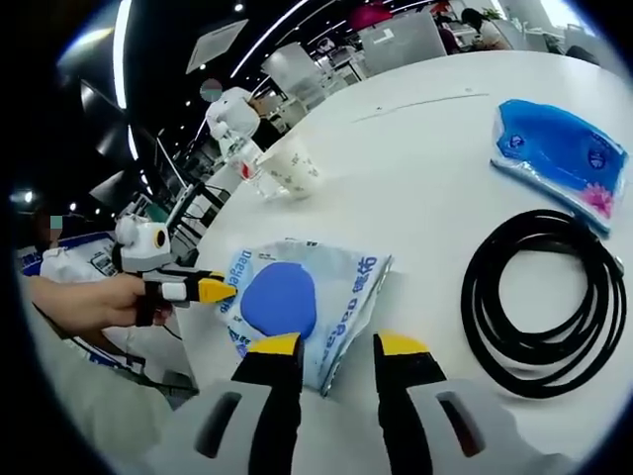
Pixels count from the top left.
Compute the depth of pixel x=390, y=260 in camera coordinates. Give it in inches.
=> 6 in
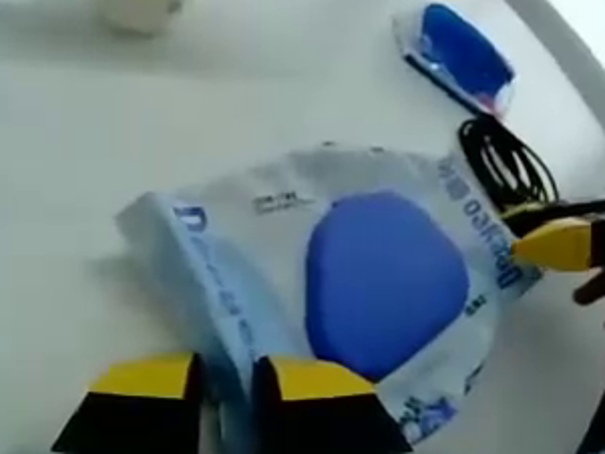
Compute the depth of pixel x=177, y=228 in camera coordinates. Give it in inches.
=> 5 in
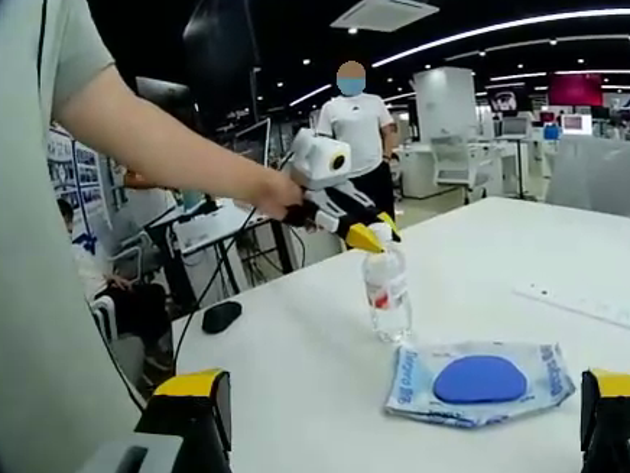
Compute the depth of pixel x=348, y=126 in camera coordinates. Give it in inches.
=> 72 in
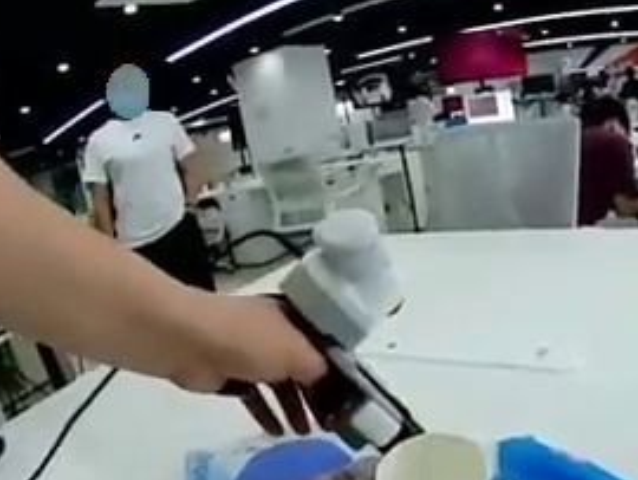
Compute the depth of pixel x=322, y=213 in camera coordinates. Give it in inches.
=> 127 in
